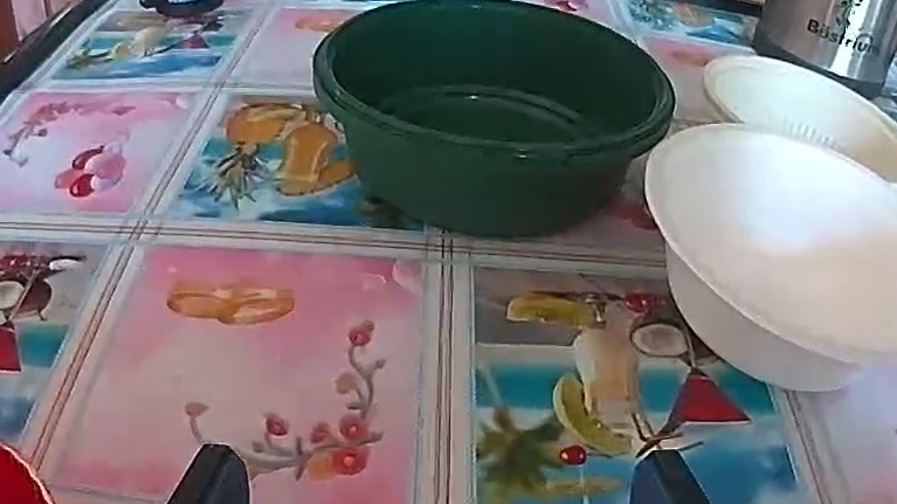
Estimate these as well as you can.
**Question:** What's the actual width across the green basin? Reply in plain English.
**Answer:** Best guess: 149 millimeters.

